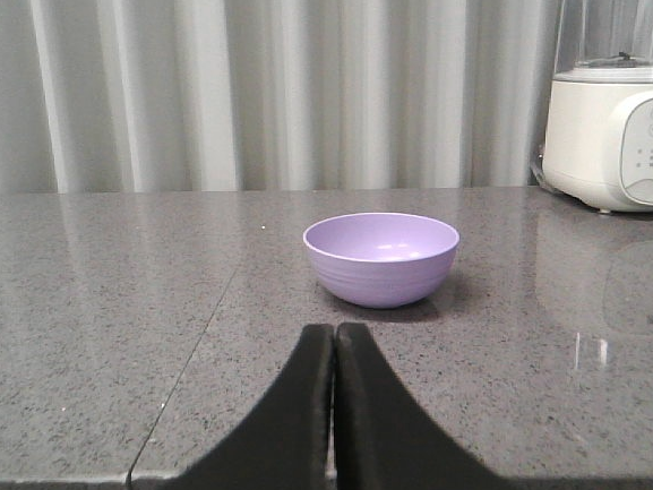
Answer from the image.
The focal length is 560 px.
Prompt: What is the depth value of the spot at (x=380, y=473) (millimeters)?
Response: I'd say 68 mm.

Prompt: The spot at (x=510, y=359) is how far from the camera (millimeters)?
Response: That's 399 mm.

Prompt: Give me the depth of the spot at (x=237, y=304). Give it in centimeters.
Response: The depth is 49.7 cm.

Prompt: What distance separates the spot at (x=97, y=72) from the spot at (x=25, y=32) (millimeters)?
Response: About 124 mm apart.

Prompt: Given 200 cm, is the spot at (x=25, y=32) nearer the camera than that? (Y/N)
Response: Y.

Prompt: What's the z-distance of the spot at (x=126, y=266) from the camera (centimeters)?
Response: I'd say 59.8 cm.

